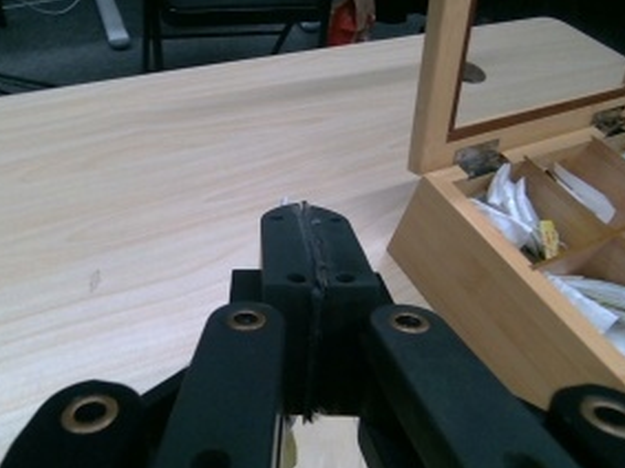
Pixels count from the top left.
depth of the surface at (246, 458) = 0.048 m.
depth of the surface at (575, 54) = 0.351 m.
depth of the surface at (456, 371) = 0.064 m.
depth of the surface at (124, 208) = 0.332 m.
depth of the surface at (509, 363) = 0.282 m.
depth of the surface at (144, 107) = 0.412 m.
